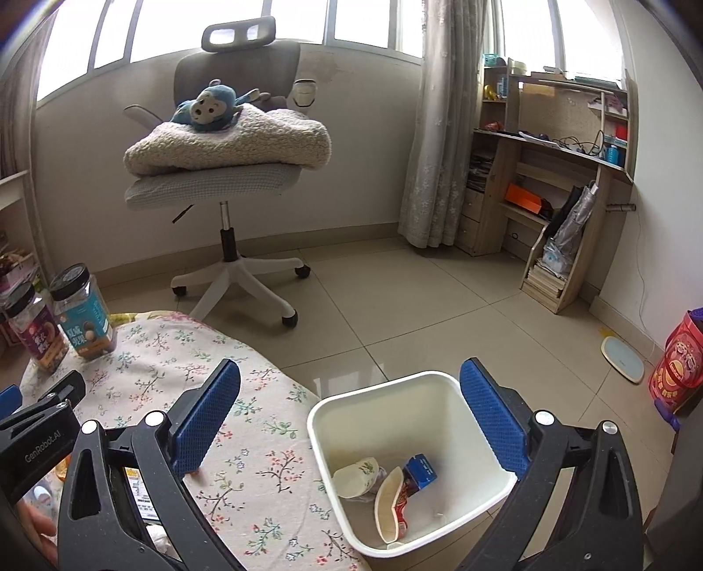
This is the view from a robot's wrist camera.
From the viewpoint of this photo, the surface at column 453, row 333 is 86.7 cm away.
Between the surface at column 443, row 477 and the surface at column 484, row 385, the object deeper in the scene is the surface at column 443, row 477.
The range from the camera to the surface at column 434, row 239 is 135.7 cm.
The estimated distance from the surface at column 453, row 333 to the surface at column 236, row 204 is 107.6 cm.
